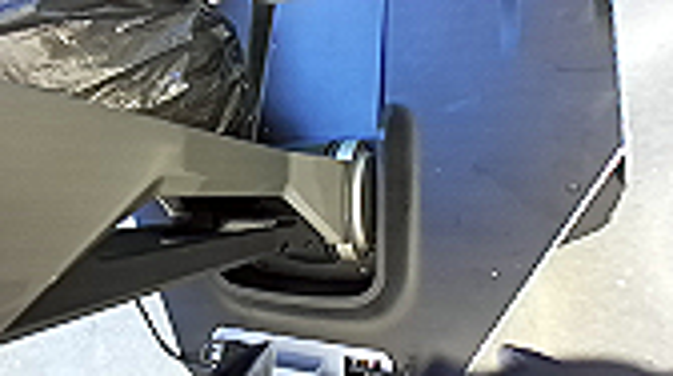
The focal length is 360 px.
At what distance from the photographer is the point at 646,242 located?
1.771 feet

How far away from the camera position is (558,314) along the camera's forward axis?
0.586 metres

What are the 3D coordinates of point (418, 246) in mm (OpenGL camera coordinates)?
(83, -58, -361)

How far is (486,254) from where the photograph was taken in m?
0.347

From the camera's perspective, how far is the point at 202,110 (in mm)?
326

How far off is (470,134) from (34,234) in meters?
0.349

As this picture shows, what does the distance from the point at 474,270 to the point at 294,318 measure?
0.201m

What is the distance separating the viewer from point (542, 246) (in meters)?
0.333

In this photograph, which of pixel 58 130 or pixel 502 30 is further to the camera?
pixel 502 30

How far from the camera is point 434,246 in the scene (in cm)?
35.9

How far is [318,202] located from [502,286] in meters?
0.197

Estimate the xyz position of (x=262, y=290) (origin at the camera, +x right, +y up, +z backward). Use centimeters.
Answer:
(-8.3, -11.6, -41.1)

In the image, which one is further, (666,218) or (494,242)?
(666,218)

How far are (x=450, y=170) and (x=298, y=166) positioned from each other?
0.570 ft

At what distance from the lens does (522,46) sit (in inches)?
14.36

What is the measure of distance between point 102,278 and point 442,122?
1.066 feet

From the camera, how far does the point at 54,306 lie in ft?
0.440

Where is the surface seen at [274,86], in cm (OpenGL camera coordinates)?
(-8.3, 13.9, -49.1)

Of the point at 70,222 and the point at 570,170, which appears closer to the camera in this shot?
the point at 70,222

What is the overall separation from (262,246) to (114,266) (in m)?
0.106

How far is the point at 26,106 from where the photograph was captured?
120 mm

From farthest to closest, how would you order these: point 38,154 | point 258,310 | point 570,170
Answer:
point 258,310 → point 570,170 → point 38,154

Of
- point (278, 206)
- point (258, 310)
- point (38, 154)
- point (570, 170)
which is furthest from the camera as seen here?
point (258, 310)
